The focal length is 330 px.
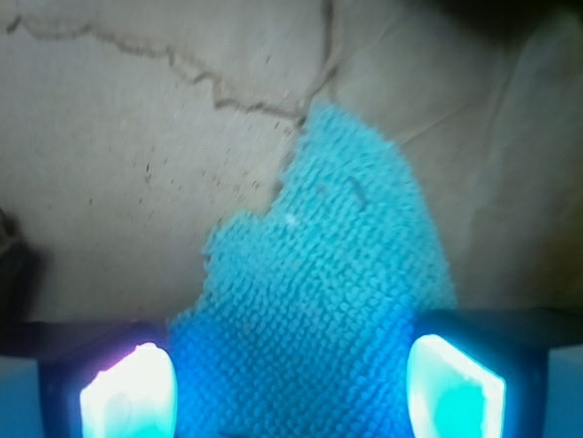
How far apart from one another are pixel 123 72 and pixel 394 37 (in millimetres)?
73

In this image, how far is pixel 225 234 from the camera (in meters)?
0.084

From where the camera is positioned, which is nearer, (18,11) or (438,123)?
(18,11)

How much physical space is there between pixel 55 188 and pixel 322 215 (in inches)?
2.55

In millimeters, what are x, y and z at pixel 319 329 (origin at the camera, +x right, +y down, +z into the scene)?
(7, 29, 84)

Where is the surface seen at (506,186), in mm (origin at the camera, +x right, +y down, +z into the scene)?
(63, -10, 95)

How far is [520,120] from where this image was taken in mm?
93

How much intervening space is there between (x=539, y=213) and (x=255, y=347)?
3.48 inches

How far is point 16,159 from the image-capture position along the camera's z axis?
0.068 m

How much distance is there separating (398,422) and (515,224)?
65 mm

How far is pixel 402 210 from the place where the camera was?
8.9 cm

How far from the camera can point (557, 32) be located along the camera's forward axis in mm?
86

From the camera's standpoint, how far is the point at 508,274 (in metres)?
0.094

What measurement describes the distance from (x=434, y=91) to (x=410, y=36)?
0.017 metres

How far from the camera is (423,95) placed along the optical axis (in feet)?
0.309

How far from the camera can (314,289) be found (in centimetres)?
8.5

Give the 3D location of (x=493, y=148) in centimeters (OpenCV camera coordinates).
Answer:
(6.0, -2.1, 9.5)

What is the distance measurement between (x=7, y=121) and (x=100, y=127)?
2.1 centimetres

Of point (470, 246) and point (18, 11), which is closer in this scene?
point (18, 11)

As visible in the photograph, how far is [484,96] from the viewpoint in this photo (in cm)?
9.5
